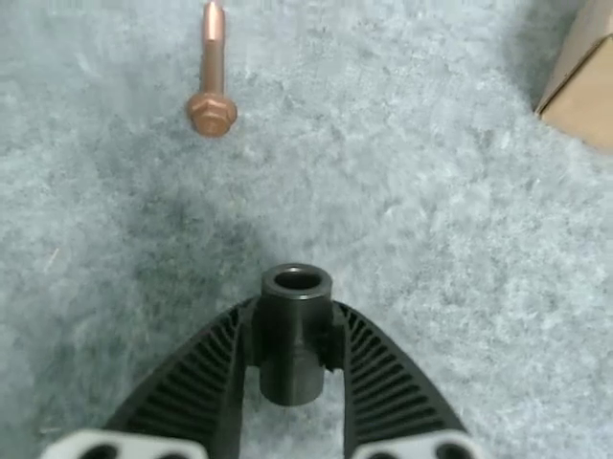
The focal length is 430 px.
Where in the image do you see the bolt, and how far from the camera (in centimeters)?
[212, 72], 18.9 centimeters

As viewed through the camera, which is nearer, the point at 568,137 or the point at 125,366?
the point at 125,366

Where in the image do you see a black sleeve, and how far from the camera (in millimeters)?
(295, 335), 104 millimeters

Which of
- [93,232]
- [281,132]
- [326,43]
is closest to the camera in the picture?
[93,232]

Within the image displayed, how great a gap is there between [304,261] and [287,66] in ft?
0.326

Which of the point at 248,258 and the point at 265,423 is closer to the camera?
the point at 265,423

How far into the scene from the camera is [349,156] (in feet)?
0.622

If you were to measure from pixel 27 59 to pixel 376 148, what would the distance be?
0.160 meters

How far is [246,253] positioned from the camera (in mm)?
166

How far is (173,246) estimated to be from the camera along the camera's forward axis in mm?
163

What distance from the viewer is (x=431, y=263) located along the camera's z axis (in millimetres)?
173

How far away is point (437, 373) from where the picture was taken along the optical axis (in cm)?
15.5

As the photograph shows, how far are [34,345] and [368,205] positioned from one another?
0.427 ft

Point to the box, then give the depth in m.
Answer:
[584,87], 0.187 m

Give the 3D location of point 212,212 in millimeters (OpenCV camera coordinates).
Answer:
(-42, -7, 171)

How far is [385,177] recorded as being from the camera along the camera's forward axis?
18.7 centimetres

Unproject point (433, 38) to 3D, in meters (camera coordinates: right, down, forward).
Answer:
(0.060, -0.100, 0.226)

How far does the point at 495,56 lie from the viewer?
22.6 cm

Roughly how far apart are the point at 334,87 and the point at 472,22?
0.093m

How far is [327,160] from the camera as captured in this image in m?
0.188
